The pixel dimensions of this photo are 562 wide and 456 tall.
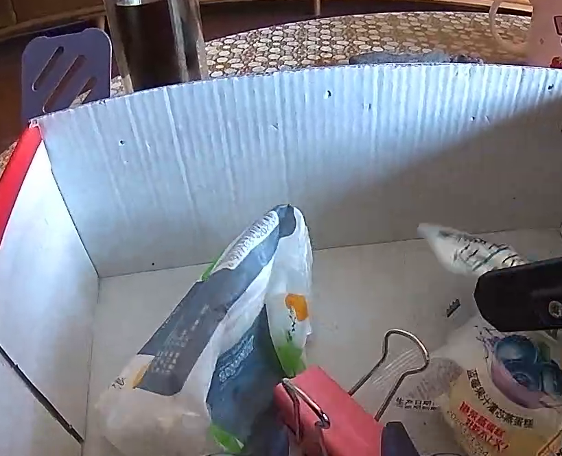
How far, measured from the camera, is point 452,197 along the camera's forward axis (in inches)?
10.03

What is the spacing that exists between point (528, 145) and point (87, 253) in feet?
0.755

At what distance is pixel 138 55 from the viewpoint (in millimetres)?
333

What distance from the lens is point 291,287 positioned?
198 millimetres

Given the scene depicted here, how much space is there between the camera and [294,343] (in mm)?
205

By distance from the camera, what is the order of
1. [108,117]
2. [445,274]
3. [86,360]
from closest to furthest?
[108,117]
[86,360]
[445,274]

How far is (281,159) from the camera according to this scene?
0.234 metres

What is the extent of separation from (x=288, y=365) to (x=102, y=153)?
4.88 inches

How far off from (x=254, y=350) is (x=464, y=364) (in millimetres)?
79

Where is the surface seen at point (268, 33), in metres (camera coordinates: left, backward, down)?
(0.016, -0.505, -0.202)

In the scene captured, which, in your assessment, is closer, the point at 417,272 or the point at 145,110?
the point at 145,110

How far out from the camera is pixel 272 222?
0.193 metres

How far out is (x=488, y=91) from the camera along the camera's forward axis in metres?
0.214

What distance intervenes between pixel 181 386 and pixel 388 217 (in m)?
0.149

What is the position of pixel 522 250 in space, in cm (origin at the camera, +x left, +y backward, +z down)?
(-13.3, -26.3, 0.9)

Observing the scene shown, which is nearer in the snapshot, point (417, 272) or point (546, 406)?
point (546, 406)

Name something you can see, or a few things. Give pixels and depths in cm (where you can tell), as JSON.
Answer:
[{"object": "blueberry snack packet", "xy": [512, 403], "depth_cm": 15.7}, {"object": "pink binder clip", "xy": [331, 437]}, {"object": "red-rimmed white cardboard box", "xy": [313, 156], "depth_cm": 23.3}]

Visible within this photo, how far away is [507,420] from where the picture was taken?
15.5 cm
